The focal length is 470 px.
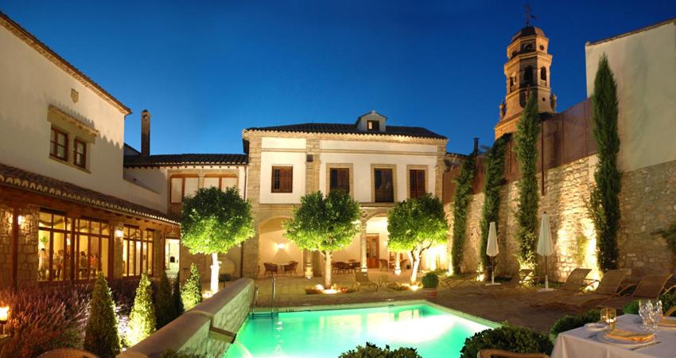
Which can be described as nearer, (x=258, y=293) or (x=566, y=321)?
(x=566, y=321)

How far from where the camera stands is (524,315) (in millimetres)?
9703

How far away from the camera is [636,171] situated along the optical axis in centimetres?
1096

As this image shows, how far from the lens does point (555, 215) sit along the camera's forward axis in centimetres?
1376

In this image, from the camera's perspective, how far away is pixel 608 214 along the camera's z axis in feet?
37.2

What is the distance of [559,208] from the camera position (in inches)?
535

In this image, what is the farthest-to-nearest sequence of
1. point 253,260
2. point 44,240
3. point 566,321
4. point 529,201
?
1. point 253,260
2. point 529,201
3. point 44,240
4. point 566,321

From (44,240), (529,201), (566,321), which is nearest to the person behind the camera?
(566,321)

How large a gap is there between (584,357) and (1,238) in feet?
31.5

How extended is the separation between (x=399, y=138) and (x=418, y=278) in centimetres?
693

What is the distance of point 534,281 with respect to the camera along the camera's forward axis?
13.9 metres

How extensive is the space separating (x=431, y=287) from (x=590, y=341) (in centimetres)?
1138

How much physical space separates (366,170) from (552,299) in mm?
13103

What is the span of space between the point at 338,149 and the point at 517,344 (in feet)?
60.4

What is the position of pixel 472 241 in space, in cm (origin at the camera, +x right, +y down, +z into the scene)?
(545, 252, 1898)

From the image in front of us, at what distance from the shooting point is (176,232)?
69.6 feet

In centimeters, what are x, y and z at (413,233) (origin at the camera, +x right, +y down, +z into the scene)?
(254, 184, 1586)

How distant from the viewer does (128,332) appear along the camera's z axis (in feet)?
22.4

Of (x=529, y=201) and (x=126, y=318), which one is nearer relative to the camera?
(x=126, y=318)

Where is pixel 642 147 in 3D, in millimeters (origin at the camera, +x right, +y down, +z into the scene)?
(7010, -724, 10828)

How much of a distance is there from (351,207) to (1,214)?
32.1 feet

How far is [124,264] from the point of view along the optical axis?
1450cm

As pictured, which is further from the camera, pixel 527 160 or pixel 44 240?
pixel 527 160
